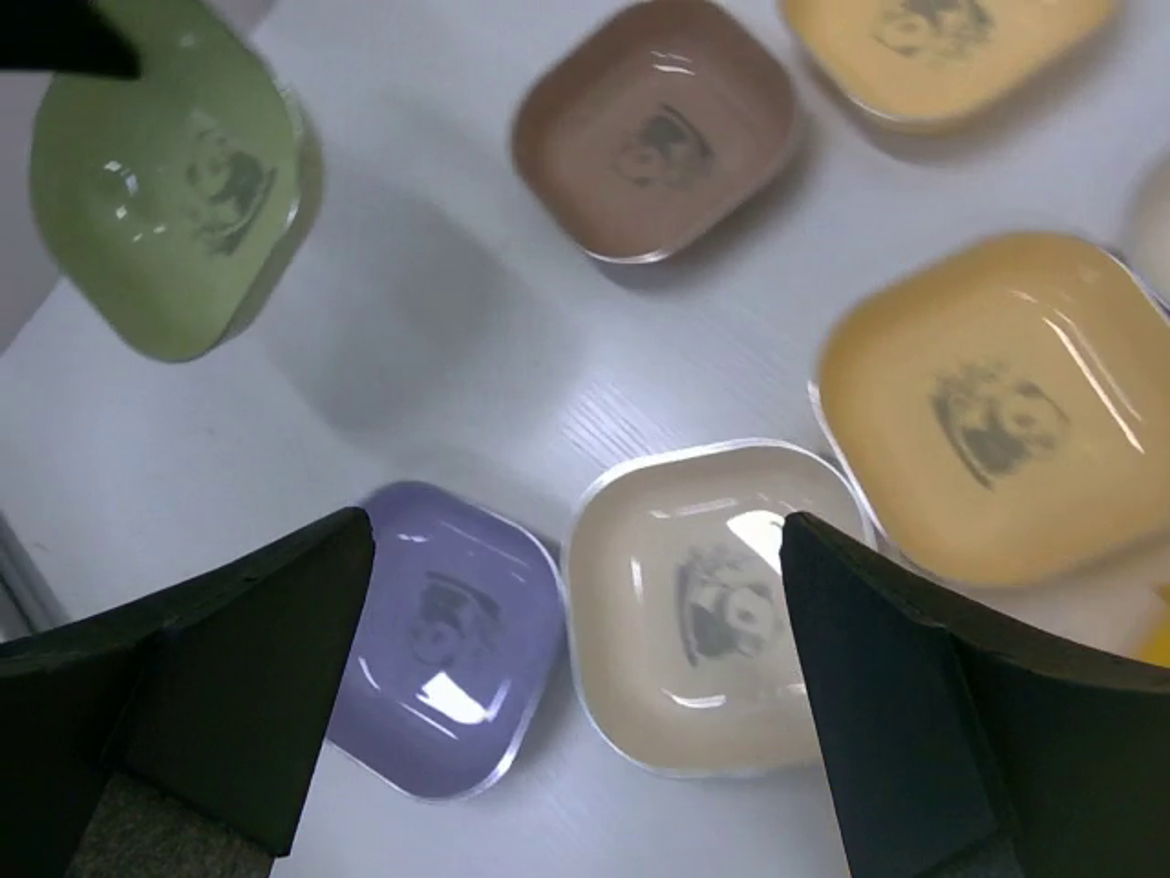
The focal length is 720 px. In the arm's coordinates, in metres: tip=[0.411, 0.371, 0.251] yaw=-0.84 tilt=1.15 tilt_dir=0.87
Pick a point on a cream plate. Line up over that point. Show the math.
Cream plate: pixel (723, 622)
Spot straight below the gripper: (728, 585)
Gap right in the image: about -0.003 m
Gap up in the image: about -0.017 m
Image right, in the arm's axes = (cos(yaw), sin(yaw)) = (cos(-0.84), sin(-0.84)) = (0.667, -0.745)
Image up, in the arm's axes = (-sin(yaw), cos(yaw)) = (0.745, 0.667)
Move = gap right * image right + gap up * image up = -0.003 * (0.667, -0.745) + (-0.017) * (0.745, 0.667) = (-0.015, -0.009) m
Target = tip + move = (0.411, 0.371) + (-0.015, -0.009) = (0.396, 0.362) m
Length of the move = sqrt((-0.015)^2 + (-0.009)^2) = 0.017 m
Lined up before the move (within 0.02 m)? 0.017 < 0.02, so yes
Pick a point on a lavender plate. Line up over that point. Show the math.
Lavender plate: pixel (439, 641)
Spot straight below the gripper: (728, 585)
Gap right in the image: about -0.160 m
Gap up in the image: about -0.029 m
Image right, in the arm's axes = (cos(yaw), sin(yaw)) = (cos(-0.84), sin(-0.84)) = (0.667, -0.745)
Image up, in the arm's axes = (-sin(yaw), cos(yaw)) = (0.745, 0.667)
Move = gap right * image right + gap up * image up = -0.160 * (0.667, -0.745) + (-0.029) * (0.745, 0.667) = (-0.128, 0.100) m
Target = tip + move = (0.411, 0.371) + (-0.128, 0.100) = (0.283, 0.471) m
Length of the move = sqrt((-0.128)^2 + 0.100^2) = 0.162 m
Lined up before the move (within 0.02 m)? 0.162 >= 0.02, so no
